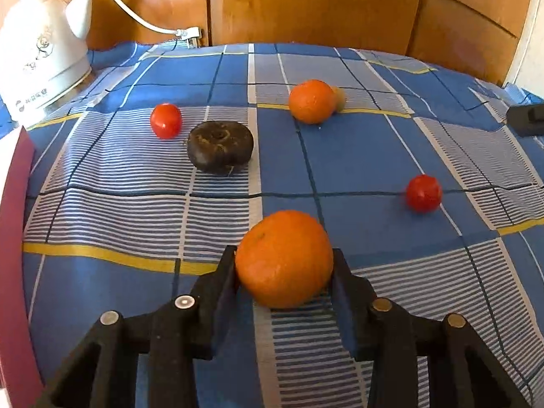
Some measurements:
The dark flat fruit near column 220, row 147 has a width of 41 mm.
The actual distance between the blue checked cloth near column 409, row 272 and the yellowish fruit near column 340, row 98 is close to 165 mm.
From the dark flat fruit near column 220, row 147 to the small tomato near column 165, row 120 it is 62 mm.
